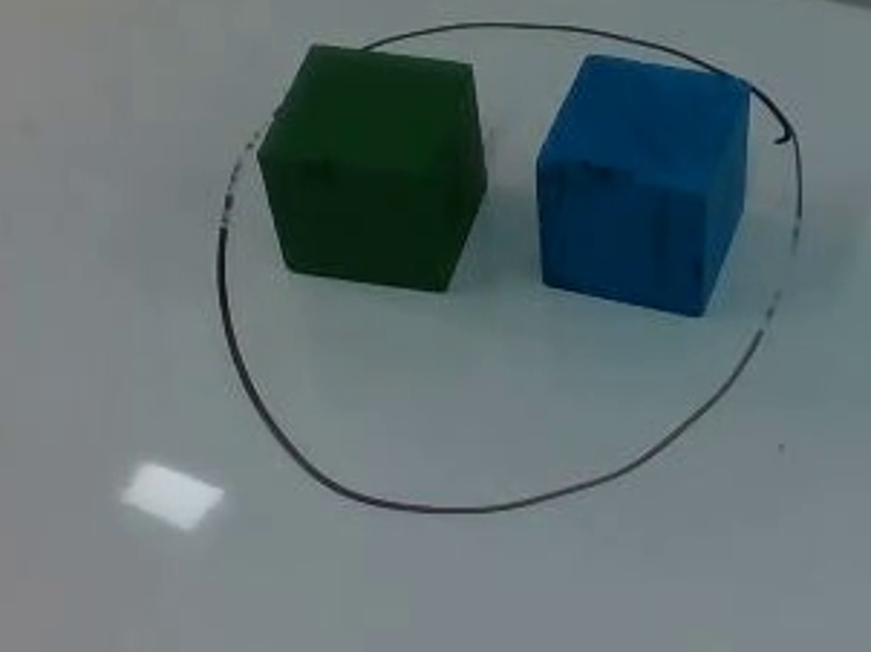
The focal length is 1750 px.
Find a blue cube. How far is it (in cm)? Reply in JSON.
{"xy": [650, 180], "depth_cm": 47.6}
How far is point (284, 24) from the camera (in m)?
0.613
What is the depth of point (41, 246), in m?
0.544
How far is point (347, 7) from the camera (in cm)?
61.8
